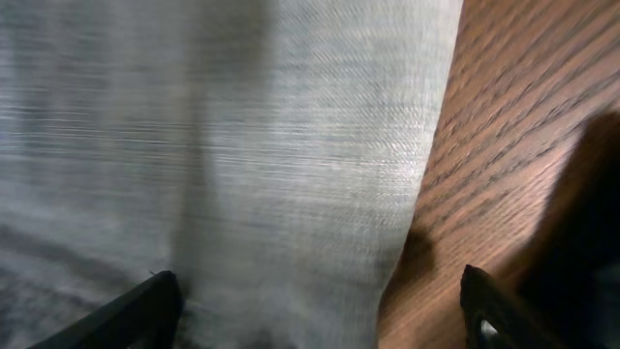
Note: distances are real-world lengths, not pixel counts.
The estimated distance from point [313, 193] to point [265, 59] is 5.0 cm.
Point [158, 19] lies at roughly 11.8 cm from the camera.
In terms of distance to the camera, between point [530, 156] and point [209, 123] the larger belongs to point [209, 123].
